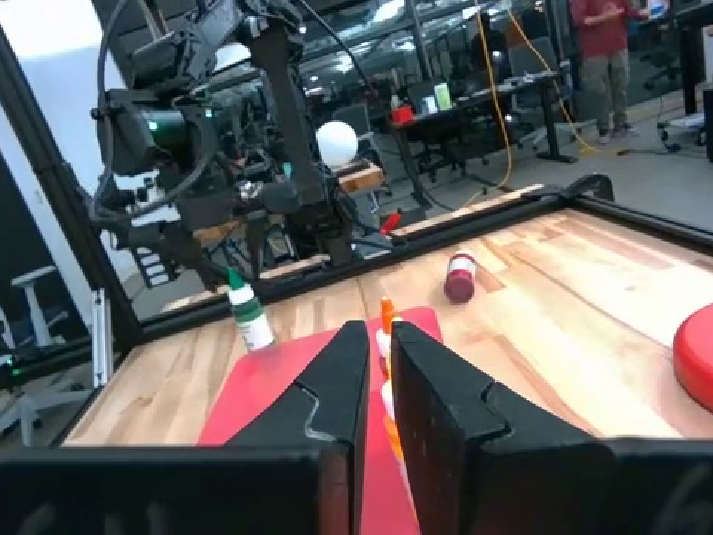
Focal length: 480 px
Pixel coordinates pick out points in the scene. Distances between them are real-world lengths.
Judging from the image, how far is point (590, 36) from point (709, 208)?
220 cm

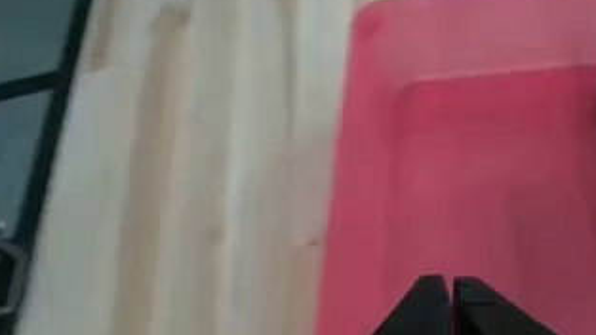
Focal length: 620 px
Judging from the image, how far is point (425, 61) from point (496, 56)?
5 cm

